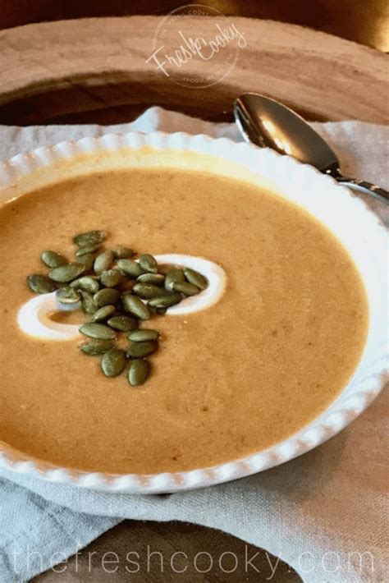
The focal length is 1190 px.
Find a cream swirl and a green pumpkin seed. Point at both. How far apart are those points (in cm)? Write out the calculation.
Cream swirl: at (58, 331), depth: about 40.5 cm
Green pumpkin seed: at (97, 331), depth: about 40.0 cm
Difference across the image: about 1.4 cm
Depth difference = 40.5 - 40.0 = 0.5 cm
Total distance = sqrt(difference across the image^2 + depth difference^2) = sqrt(1.4^2 + 0.5^2) = 1.5 cm
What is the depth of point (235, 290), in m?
0.420
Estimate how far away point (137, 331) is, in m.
0.400
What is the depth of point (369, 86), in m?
0.544
